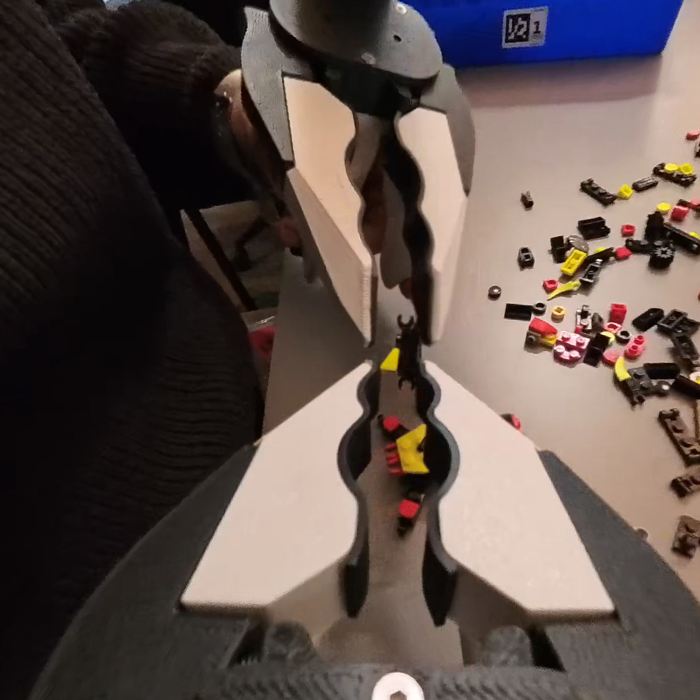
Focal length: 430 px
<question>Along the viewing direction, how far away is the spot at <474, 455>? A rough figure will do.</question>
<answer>It's roughly 3 inches from the lens.</answer>
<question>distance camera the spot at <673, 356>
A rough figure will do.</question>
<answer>Estimated at 9 inches.</answer>
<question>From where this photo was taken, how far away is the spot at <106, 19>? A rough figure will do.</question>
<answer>Somewhere near 12 inches.</answer>
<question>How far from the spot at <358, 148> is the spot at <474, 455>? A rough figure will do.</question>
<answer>My estimate is 7 inches.</answer>
